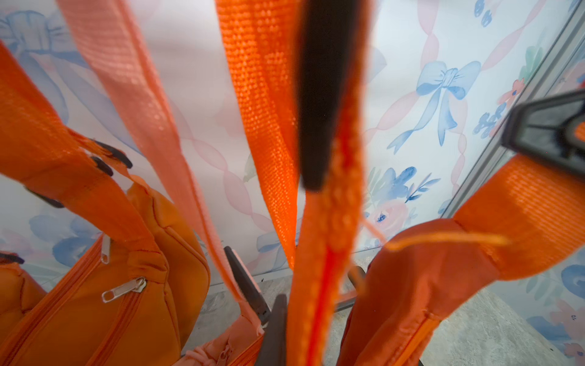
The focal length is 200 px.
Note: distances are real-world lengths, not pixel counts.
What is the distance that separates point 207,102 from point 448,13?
37.3 centimetres

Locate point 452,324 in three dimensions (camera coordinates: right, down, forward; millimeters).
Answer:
(332, 261, 412)

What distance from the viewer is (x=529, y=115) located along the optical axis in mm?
77

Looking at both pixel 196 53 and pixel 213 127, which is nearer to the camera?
pixel 196 53

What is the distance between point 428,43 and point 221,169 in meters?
0.370

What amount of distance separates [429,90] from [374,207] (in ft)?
0.813

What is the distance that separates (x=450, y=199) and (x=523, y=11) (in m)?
0.396

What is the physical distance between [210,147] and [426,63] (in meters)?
0.368

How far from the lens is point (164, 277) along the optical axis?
0.185m

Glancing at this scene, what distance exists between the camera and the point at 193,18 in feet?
0.702

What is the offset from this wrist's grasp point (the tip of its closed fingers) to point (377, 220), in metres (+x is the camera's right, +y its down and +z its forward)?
(0.224, 0.030, 0.421)

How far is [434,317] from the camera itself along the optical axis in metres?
0.110

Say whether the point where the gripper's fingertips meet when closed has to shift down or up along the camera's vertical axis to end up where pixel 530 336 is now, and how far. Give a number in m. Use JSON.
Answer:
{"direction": "down", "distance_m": 0.234}

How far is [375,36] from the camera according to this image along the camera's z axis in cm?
28.8

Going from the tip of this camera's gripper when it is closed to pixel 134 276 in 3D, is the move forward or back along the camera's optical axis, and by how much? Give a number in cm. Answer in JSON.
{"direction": "forward", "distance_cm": 7.3}

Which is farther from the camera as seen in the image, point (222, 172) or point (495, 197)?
point (222, 172)

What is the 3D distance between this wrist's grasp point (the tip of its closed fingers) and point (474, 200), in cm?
10.3

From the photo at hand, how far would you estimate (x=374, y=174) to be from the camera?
1.415 feet

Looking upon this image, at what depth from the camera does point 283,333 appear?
70mm

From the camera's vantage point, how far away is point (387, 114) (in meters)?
0.363

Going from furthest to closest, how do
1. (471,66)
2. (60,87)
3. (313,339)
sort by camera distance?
(471,66) → (60,87) → (313,339)

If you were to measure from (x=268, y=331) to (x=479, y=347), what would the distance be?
1.763 feet

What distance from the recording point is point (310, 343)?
65 mm

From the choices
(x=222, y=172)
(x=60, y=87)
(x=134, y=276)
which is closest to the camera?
(x=134, y=276)

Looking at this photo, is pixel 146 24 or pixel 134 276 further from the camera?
pixel 146 24

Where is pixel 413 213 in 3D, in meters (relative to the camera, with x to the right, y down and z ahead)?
(0.341, 0.069, 0.558)

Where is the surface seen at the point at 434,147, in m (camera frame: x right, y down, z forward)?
(0.321, -0.080, 0.450)
